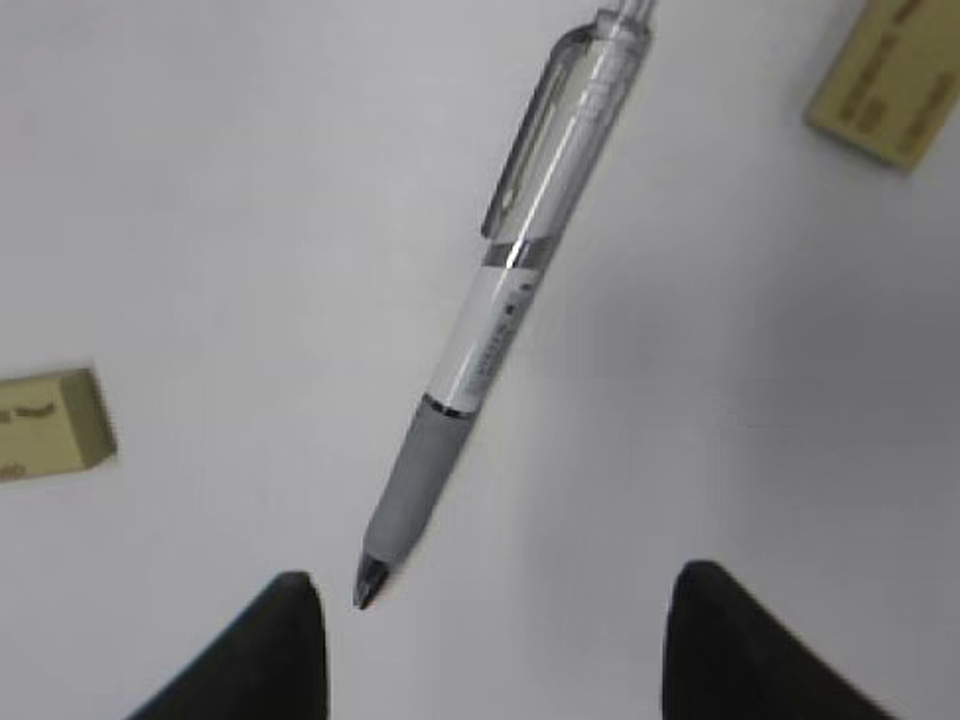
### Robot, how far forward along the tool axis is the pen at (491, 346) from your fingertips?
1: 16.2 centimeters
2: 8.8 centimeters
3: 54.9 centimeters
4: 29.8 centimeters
2

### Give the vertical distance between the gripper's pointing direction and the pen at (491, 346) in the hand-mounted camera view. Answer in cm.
Up: 0.8 centimeters

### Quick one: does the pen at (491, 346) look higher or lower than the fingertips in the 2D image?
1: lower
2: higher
2

